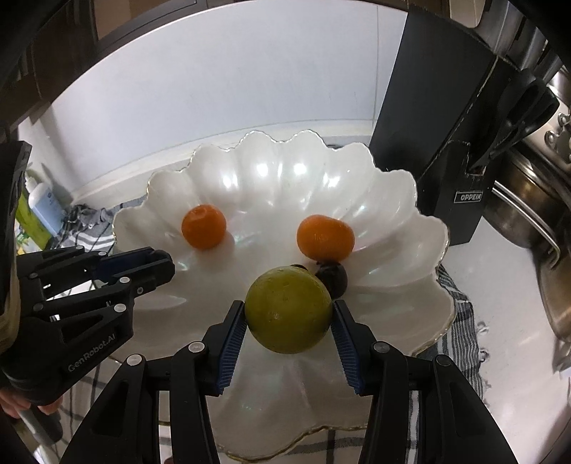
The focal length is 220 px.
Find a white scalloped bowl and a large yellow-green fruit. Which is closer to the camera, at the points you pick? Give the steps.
White scalloped bowl: pixel (266, 184), depth ≈ 24.2 cm
Large yellow-green fruit: pixel (288, 303), depth ≈ 9.4 cm
Comparison: 9.4 < 24.2
Answer: large yellow-green fruit
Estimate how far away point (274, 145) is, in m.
0.233
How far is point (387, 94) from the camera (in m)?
0.180
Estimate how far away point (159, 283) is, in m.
0.140
